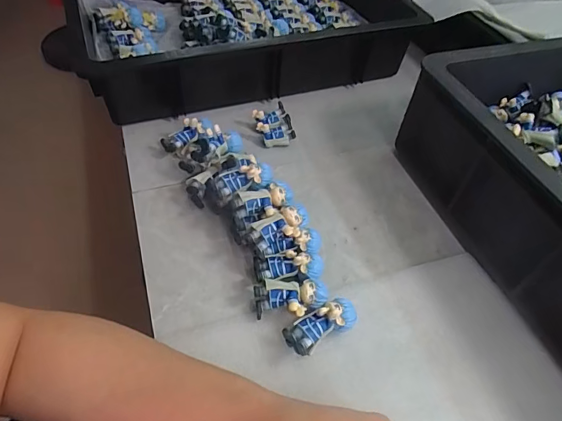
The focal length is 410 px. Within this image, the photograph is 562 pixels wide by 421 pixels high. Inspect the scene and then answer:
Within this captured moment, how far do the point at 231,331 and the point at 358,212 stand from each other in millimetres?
187

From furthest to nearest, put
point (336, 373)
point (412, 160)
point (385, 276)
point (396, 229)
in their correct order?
point (412, 160), point (396, 229), point (385, 276), point (336, 373)

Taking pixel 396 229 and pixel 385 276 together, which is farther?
pixel 396 229

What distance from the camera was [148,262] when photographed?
382mm

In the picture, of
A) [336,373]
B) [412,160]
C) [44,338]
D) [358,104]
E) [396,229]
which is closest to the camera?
[44,338]

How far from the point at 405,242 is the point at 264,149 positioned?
0.196m

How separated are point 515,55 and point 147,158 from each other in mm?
432

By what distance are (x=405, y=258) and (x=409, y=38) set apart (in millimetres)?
335

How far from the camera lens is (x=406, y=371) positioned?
337 millimetres

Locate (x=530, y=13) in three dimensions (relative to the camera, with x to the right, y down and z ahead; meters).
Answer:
(0.374, -0.296, 0.617)

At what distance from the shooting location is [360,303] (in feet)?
1.215

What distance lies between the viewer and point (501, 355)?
35.4cm

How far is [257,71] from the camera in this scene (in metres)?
0.502

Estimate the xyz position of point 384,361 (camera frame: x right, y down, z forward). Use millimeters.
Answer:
(86, 125, 341)

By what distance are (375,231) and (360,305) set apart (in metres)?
0.093

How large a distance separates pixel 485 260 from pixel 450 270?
37 mm

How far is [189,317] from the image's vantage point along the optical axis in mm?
351

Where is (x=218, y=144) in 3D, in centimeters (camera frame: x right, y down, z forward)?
(-6.6, -7.0, 43.4)

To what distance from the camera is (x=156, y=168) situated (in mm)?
461

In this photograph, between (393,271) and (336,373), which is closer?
(336,373)

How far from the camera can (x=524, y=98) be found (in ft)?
1.574

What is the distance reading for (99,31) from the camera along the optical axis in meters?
0.607

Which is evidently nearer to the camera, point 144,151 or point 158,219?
point 158,219
